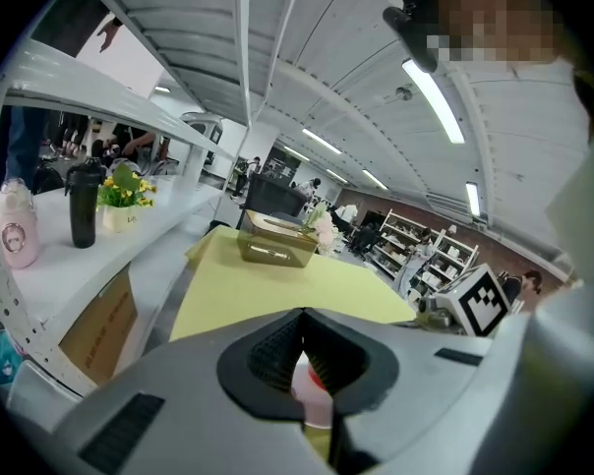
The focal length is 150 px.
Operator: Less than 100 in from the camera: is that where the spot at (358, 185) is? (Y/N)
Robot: N
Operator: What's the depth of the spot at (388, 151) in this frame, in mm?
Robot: 2584 mm
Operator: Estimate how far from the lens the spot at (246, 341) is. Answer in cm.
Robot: 6.2 cm
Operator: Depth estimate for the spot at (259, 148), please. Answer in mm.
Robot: 4616 mm
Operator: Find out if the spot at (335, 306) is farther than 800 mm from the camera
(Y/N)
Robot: N
